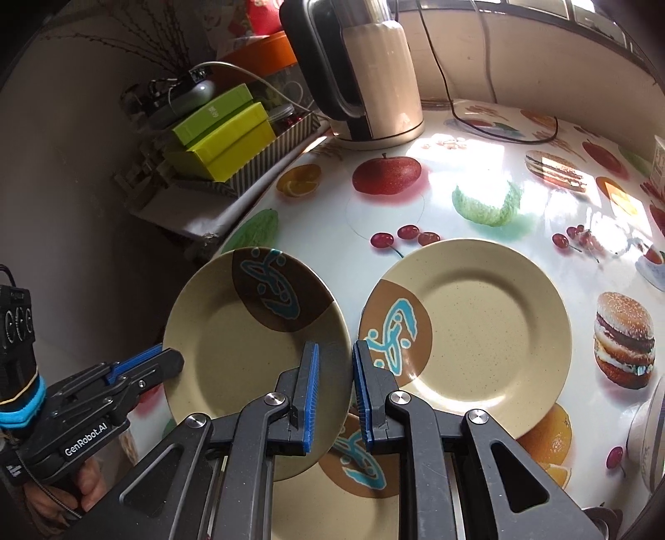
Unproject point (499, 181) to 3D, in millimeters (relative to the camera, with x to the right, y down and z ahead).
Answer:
(183, -109, 219)

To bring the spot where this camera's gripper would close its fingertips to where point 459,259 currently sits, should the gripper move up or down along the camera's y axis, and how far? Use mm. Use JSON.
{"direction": "up", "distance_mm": 53}

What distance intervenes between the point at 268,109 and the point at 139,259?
751 millimetres

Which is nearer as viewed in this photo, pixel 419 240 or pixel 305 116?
pixel 419 240

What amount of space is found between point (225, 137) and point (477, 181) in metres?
0.370

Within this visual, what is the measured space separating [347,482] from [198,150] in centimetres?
44.0

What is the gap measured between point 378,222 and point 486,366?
6.37 inches

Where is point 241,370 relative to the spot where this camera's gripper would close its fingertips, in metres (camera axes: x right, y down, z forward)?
(-0.057, 0.019, 0.016)

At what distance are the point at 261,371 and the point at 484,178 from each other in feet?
0.924

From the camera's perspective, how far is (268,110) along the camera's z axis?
421 millimetres

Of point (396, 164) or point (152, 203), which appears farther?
point (152, 203)

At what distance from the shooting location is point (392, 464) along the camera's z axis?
0.120 metres

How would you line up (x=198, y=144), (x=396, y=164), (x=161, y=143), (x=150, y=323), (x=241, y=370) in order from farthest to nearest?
(x=150, y=323) > (x=161, y=143) > (x=198, y=144) > (x=396, y=164) > (x=241, y=370)

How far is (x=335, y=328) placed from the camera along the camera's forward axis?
127 millimetres

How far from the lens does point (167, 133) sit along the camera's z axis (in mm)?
336

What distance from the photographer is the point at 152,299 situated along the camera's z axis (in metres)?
0.839

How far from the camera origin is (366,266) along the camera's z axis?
0.711 feet

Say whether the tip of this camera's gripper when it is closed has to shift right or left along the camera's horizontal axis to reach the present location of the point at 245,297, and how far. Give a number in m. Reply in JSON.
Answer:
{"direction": "left", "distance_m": 0.058}

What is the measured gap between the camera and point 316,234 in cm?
25.8

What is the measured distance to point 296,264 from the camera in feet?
0.464

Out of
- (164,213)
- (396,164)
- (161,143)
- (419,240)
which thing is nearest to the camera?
(419,240)

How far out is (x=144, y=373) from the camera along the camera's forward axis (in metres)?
0.124

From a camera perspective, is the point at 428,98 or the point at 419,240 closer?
the point at 419,240

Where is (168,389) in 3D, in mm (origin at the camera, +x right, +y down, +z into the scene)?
(-117, 77, 143)

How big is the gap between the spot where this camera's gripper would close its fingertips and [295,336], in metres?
0.024

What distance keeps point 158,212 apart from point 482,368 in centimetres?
70.1

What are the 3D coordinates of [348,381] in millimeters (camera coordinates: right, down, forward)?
(8, 47, 113)
